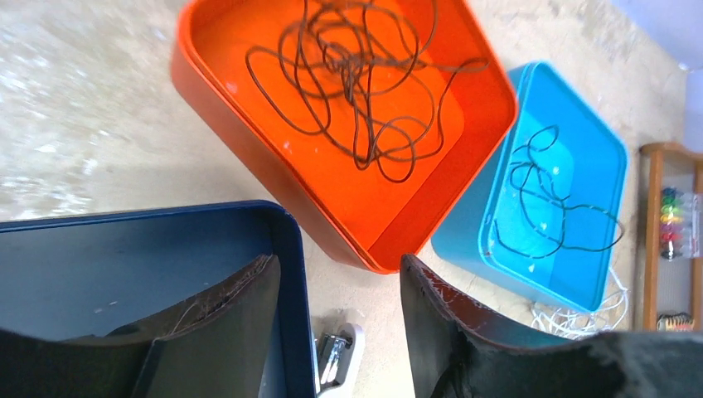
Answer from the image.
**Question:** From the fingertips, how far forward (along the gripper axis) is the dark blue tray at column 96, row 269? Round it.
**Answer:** 2 centimeters

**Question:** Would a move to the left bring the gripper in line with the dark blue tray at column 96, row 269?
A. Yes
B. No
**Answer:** A

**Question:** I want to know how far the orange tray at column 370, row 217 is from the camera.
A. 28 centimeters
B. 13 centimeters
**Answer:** A

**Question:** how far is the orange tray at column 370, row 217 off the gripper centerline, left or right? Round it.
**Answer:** Right 2 centimeters

